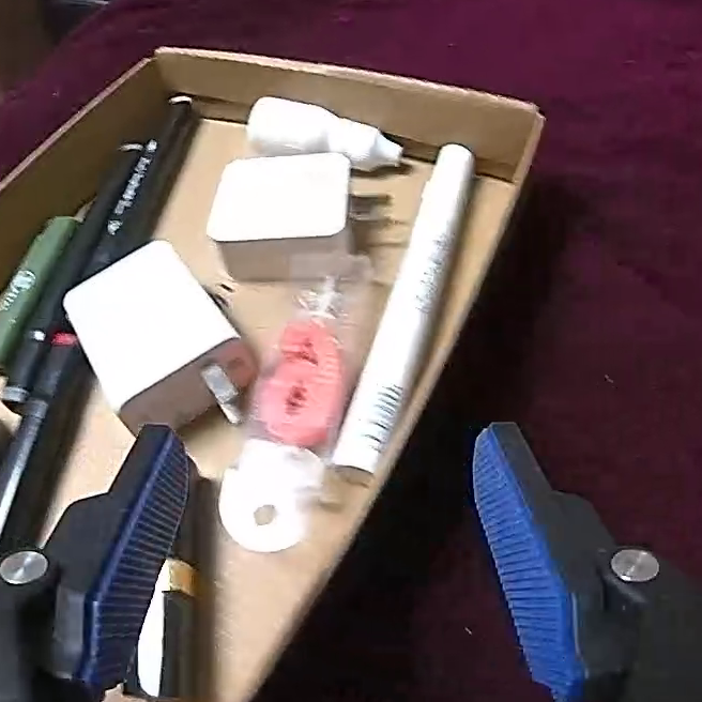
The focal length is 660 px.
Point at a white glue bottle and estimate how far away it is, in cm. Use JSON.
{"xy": [280, 127], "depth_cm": 27.3}
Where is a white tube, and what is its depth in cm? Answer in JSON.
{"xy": [381, 394], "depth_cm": 19.2}
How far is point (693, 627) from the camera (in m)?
0.060
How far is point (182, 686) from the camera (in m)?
0.150
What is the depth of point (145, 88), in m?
0.321
